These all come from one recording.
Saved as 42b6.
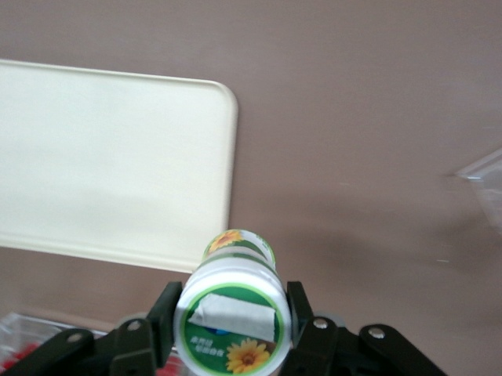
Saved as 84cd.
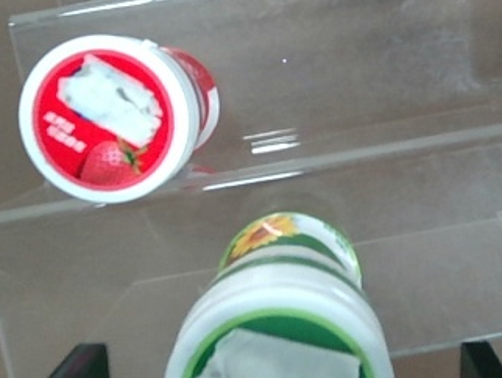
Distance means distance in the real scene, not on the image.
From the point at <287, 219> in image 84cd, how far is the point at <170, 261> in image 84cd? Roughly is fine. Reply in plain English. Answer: roughly 0.05 meters
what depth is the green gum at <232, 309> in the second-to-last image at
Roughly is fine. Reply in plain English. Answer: Roughly 0.13 meters.
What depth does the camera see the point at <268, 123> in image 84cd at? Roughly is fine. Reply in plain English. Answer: Depth: 0.28 meters.
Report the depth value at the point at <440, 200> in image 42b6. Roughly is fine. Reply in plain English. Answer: About 0.39 meters.
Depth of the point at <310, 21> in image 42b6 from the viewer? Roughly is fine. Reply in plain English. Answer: Around 0.36 meters.
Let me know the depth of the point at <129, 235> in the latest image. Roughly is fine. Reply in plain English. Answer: 0.23 meters.
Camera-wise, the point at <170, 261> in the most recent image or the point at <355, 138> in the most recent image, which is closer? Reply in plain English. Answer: The point at <170, 261> in the most recent image, it seems.
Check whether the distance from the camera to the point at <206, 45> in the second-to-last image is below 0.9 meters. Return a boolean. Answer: True
